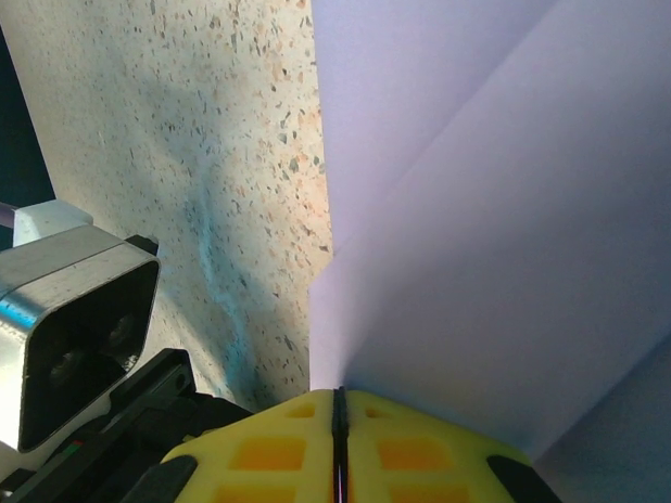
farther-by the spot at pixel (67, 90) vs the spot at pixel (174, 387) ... 11.4cm.
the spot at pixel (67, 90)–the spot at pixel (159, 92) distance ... 17.9cm.
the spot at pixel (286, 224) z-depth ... 11.3cm.
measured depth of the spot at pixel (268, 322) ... 14.0cm.
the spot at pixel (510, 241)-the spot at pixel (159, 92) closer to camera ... The spot at pixel (510, 241).
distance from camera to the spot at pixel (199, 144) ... 14.2cm.
